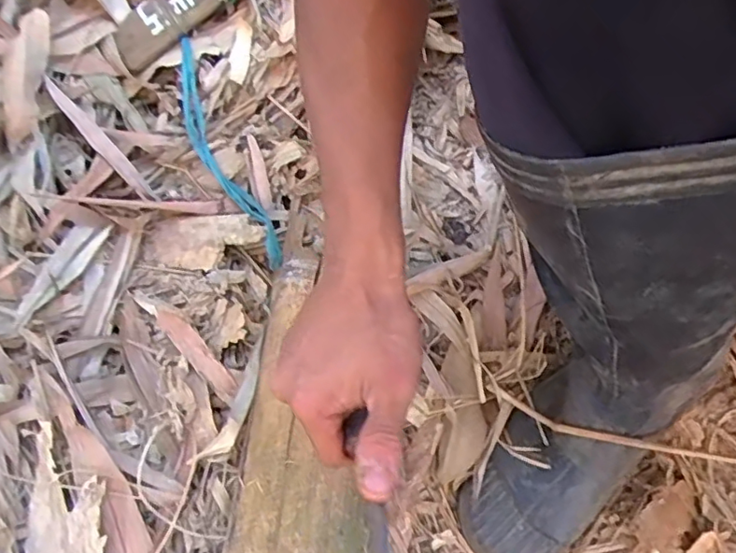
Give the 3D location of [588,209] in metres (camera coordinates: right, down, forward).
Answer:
(0.106, -0.032, 0.281)

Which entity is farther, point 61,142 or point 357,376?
point 61,142

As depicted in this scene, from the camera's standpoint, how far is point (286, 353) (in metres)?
0.35

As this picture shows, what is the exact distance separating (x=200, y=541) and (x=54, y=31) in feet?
1.91

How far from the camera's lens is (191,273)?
1.911ft

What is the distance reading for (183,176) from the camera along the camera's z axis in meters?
0.64

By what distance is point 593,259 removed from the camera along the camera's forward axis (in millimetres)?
309

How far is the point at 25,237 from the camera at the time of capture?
58.6cm

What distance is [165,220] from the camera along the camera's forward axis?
60.1 cm

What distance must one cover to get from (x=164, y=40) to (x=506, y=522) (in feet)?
1.99

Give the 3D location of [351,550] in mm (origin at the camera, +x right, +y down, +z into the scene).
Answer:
(-13, 214, 459)

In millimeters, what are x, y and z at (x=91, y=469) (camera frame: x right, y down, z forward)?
(-214, 149, 455)

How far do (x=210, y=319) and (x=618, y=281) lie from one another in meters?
0.38

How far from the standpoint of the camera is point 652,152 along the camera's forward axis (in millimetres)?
248

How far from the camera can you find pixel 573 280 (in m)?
0.34

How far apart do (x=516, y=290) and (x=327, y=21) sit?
337mm

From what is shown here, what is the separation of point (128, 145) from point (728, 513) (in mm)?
662

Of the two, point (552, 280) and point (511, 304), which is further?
point (511, 304)

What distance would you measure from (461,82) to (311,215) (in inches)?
8.97

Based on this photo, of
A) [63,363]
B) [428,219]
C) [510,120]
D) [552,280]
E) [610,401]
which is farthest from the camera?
[428,219]

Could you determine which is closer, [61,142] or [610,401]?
[610,401]

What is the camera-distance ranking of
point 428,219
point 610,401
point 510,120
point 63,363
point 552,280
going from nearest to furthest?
1. point 510,120
2. point 552,280
3. point 610,401
4. point 63,363
5. point 428,219

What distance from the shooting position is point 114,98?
0.66 meters
